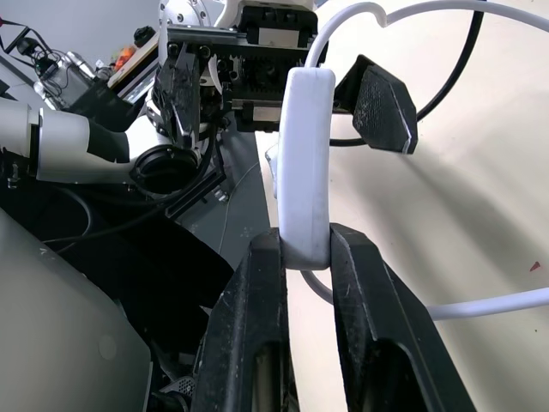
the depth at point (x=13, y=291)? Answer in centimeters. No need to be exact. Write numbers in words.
twenty-six centimetres
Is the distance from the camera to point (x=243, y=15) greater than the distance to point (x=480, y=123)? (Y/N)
N
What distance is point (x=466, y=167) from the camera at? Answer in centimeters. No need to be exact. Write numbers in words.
twenty-four centimetres
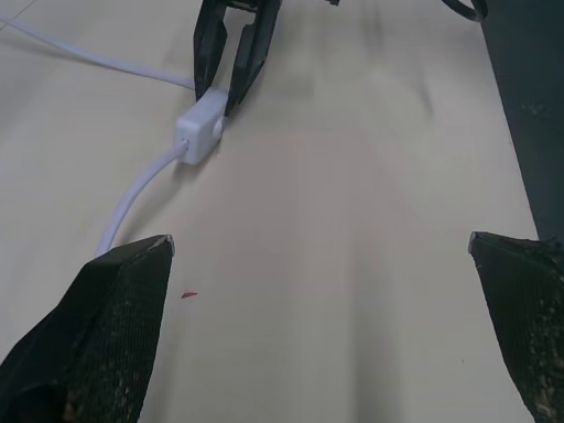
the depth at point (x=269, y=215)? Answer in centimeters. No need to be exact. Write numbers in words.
twenty-two centimetres
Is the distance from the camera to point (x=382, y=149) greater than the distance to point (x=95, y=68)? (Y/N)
N
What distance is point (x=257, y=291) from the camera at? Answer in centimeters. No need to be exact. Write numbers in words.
twenty centimetres
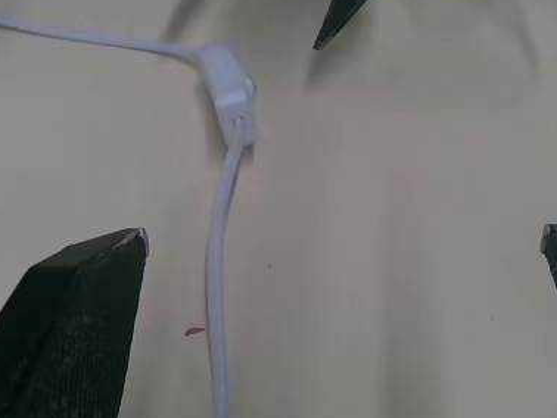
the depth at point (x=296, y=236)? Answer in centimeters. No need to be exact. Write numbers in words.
twenty-two centimetres
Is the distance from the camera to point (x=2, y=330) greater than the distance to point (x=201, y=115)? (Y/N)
N
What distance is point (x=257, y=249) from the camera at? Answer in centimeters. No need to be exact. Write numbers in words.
twenty-two centimetres
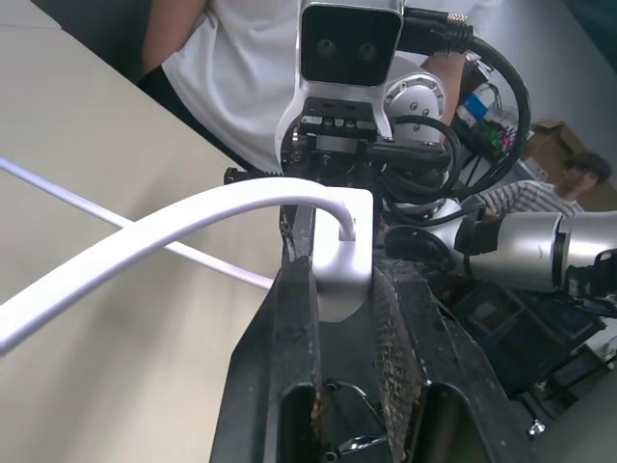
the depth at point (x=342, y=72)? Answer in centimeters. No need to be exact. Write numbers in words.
seventeen centimetres
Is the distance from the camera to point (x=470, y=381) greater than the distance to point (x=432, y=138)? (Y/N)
N
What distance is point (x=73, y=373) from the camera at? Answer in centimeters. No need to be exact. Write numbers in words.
twenty centimetres
